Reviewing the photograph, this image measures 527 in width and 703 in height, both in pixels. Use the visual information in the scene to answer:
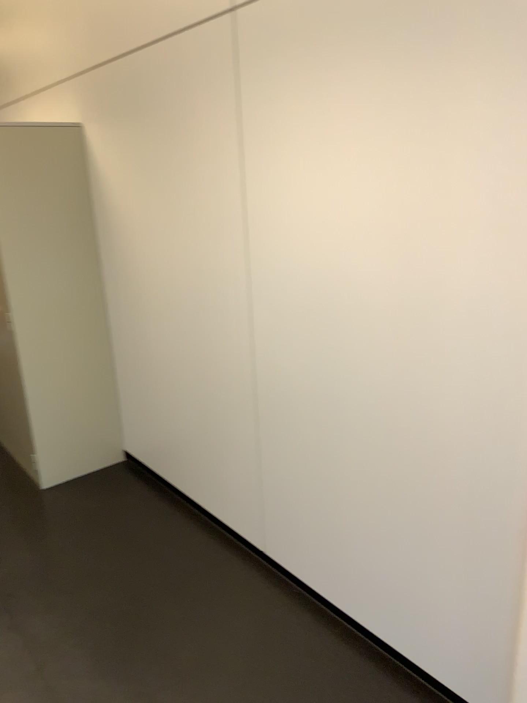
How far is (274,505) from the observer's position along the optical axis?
2.37 meters

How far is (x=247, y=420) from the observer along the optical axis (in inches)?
94.0

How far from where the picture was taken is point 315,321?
6.32 feet

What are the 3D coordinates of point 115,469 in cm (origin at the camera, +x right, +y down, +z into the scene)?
(-87, 74, 345)

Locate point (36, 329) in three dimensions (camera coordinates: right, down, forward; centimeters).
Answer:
(-119, -7, 306)

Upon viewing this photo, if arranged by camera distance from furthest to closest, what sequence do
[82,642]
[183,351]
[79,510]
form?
[79,510], [183,351], [82,642]

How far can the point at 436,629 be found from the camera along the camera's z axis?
1.78 meters

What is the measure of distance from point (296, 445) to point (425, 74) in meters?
1.29

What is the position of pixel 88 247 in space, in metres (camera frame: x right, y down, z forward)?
(-0.95, -0.52, 3.16)

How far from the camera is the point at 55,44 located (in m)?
3.10

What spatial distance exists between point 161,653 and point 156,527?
0.80 meters

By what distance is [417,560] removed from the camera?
178 centimetres

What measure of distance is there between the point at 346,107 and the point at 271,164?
0.37 meters

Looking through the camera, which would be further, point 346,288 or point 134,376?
point 134,376

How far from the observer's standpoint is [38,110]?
341cm

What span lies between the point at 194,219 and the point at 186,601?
1529 mm

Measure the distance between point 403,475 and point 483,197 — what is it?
84 centimetres

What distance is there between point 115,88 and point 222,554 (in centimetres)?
217

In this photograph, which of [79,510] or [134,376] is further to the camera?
[134,376]

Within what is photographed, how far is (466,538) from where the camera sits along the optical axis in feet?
5.30

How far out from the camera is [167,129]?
2.40 meters

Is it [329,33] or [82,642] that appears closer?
[329,33]

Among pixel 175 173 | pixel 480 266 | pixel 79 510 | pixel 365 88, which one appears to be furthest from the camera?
pixel 79 510
